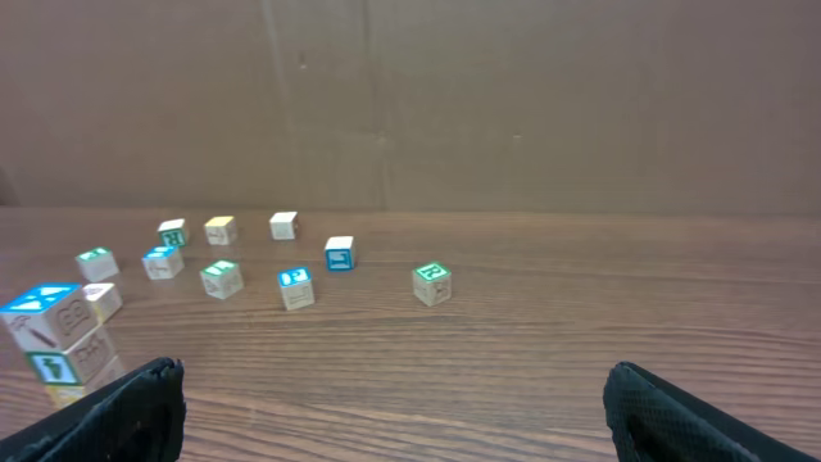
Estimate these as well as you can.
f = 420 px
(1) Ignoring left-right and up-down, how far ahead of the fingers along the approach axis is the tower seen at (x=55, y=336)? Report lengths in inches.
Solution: 5.4
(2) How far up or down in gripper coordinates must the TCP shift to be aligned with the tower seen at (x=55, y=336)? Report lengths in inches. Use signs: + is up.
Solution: -4.0
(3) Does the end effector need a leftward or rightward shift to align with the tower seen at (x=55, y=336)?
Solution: left
